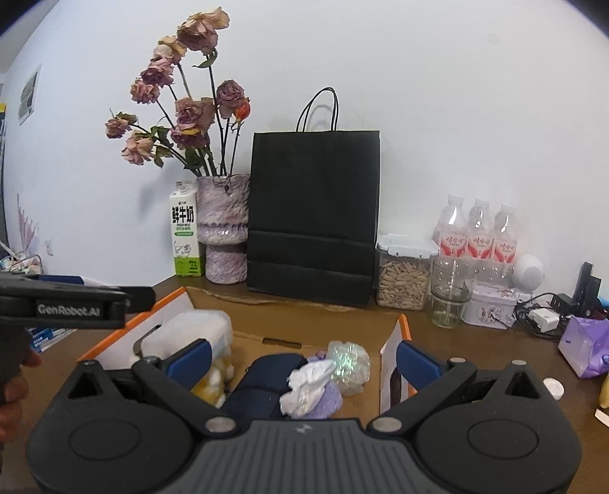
nearer of pixel (291, 299) and pixel (162, 189):
pixel (291, 299)
camera-to-pixel (500, 234) distance (inches):
19
pixel (249, 273) distance to camera (inches):
23
pixel (249, 273) → pixel (373, 364) length (inches):
13
pixel (186, 132) depth estimate (inches):
18
pixel (410, 219) camera distance (inches):
23
pixel (373, 364) camera depth (inches):
14
